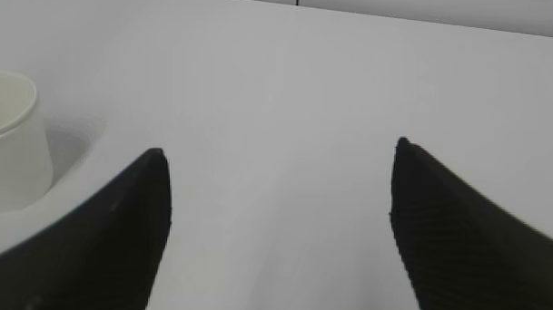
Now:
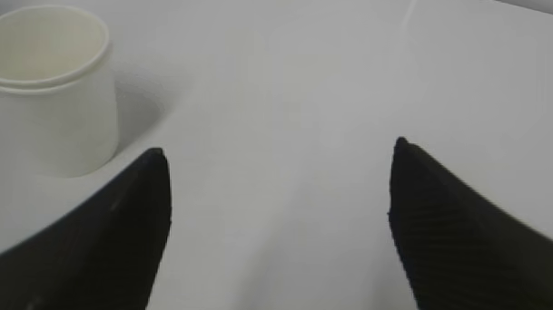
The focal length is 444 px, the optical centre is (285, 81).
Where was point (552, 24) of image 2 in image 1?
[395, 27]
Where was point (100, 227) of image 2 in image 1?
on the gripper
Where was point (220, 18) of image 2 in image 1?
[128, 58]
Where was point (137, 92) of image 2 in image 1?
[62, 132]
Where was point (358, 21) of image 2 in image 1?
[247, 45]
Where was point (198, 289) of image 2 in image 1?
hidden
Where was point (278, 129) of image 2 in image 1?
[188, 142]
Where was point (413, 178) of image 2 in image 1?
on the gripper
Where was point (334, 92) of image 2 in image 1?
[231, 106]
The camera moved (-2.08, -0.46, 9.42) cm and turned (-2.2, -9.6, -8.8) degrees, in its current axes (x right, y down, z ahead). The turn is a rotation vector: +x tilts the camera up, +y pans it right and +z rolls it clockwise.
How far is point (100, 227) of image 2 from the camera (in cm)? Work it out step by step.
Same point in image 1: it moves with the camera, so can't triangulate
Depth by eye ≈ 8.0 cm
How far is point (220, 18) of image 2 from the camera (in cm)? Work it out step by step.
Same point in image 1: (128, 58)
Lens distortion: small
Corrected for the turn = (128, 58) rotated by (2.2, 9.6, 8.8) degrees = (213, 25)
Disparity in x = 213 − 220 = -7 px, too small to triangulate
Depth by eye ≈ 45.7 cm
